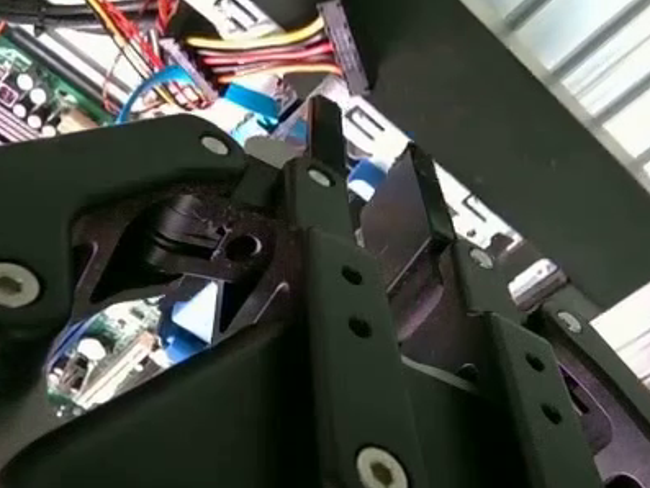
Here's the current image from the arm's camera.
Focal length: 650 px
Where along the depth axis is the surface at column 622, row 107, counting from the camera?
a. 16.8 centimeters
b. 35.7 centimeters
b.

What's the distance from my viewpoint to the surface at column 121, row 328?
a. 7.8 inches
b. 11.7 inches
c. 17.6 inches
c.

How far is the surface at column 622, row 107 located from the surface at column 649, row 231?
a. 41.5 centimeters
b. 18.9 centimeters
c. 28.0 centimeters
b.

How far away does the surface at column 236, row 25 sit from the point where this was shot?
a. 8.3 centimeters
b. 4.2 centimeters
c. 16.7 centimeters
c.

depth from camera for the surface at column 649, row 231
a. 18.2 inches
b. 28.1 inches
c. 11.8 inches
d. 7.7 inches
d.

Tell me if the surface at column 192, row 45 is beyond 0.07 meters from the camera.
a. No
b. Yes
b.

